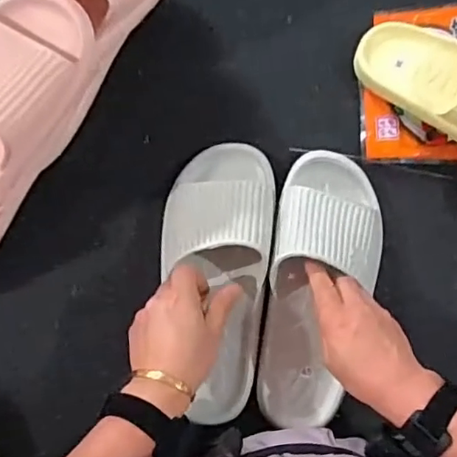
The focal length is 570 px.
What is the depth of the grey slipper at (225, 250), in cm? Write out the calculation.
Opposite edges: (230, 142), (198, 424)
True size across the view ≈ 27.2 cm
Size in the image = √((230 - 198)² + (424 - 142)²) = 284 px
Distance from the camera = focal length · true size / size in the image = 570 · 27.2 / 284 = 54.6 cm
